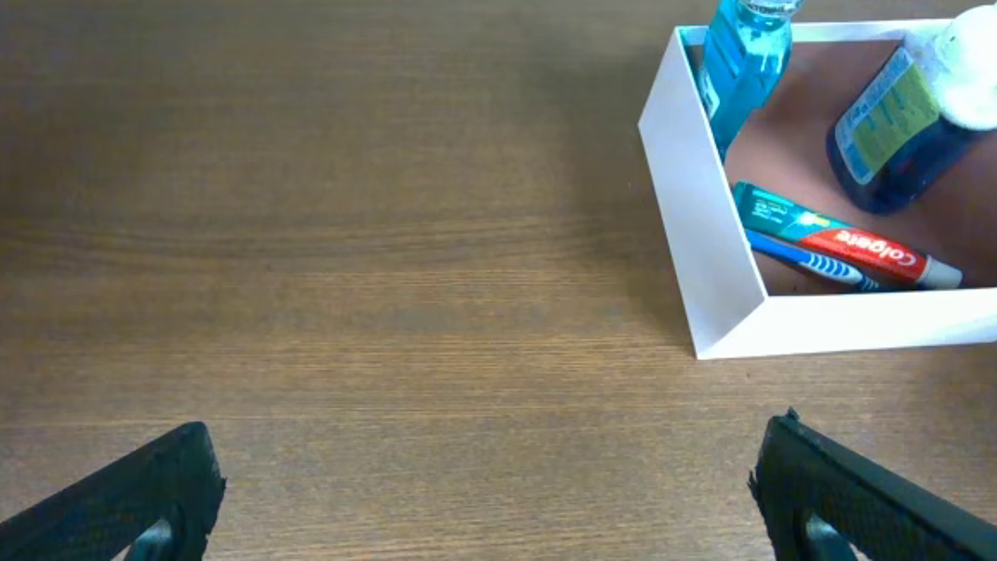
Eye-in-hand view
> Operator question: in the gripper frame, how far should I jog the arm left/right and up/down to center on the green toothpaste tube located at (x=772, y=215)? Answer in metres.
Move the gripper 0.191 metres right and 0.073 metres down.
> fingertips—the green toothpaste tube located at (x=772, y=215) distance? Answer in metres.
That's about 0.349 metres.
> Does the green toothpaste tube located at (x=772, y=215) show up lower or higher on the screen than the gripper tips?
The green toothpaste tube located at (x=772, y=215) is higher in the picture.
